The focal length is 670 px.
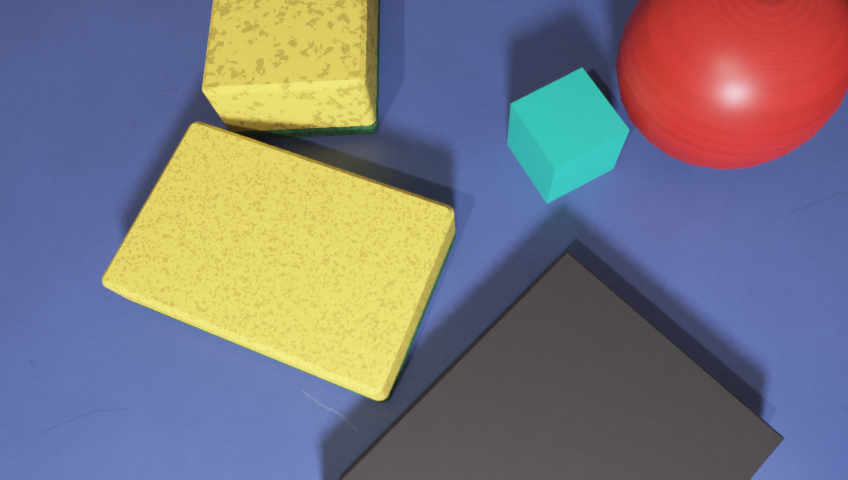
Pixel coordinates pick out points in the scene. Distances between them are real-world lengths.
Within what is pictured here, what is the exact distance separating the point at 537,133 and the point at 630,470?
11.6cm

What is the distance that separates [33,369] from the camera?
25.3cm

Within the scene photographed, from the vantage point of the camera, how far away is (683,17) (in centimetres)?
21.1

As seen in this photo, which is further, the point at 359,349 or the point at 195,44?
the point at 195,44

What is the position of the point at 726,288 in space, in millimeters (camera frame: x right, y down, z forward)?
(111, 18, 244)

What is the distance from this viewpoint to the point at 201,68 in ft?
0.974

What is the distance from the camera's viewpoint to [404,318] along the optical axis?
223 millimetres

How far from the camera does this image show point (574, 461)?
208mm

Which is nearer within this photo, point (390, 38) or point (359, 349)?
point (359, 349)

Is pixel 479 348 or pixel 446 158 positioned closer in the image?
pixel 479 348

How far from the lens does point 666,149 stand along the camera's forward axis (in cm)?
23.8

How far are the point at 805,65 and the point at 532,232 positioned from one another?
4.14 inches

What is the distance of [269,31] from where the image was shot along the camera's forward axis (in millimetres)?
255

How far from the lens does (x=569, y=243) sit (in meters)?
0.255

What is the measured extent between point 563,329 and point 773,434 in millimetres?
71

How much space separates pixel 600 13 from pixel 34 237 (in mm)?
257

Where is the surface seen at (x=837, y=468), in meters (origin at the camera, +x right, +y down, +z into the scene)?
(0.137, 0.076, 0.221)
